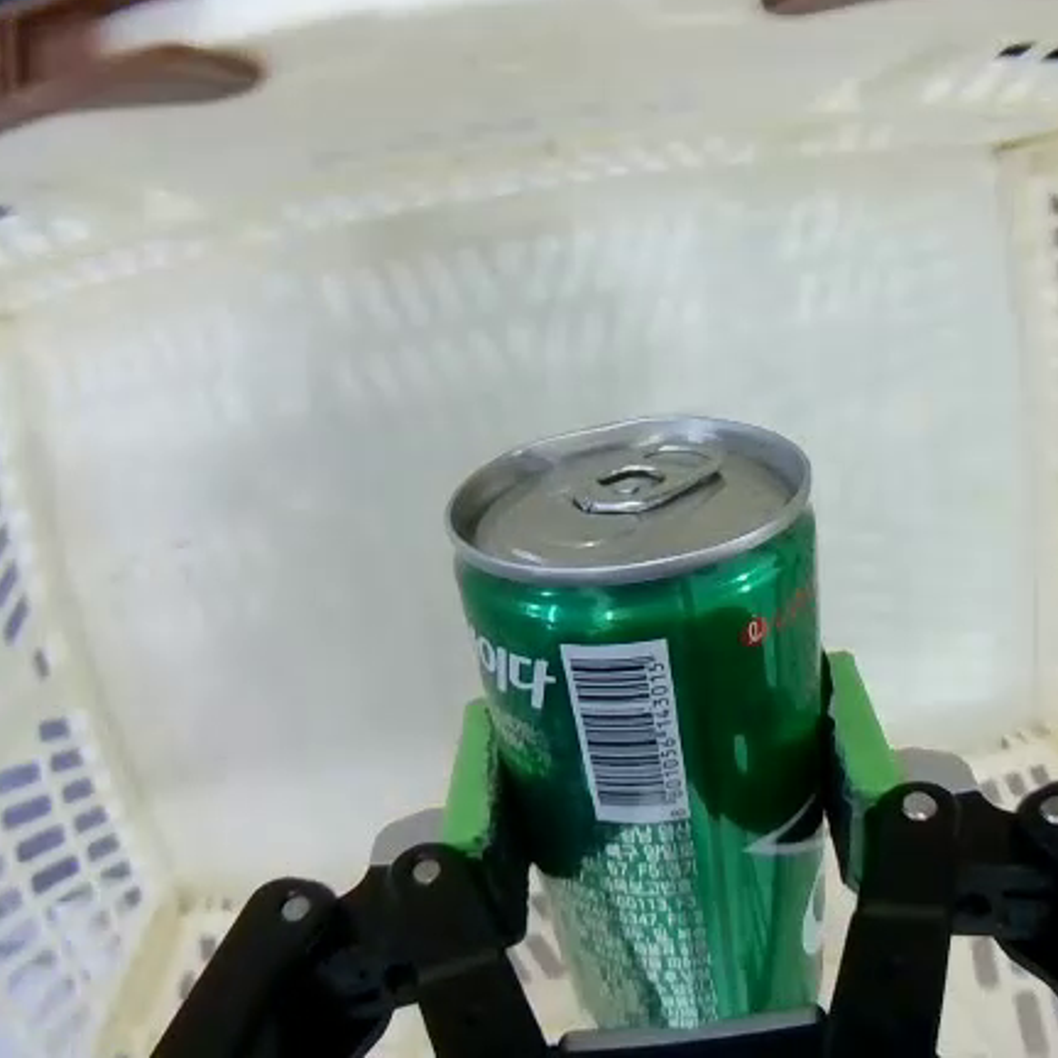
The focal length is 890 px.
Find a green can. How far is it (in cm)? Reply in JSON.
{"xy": [633, 554], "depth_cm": 10.9}
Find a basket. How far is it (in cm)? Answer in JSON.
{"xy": [975, 189], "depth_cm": 28.9}
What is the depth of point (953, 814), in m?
0.100
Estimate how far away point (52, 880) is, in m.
0.222
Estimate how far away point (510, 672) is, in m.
0.116
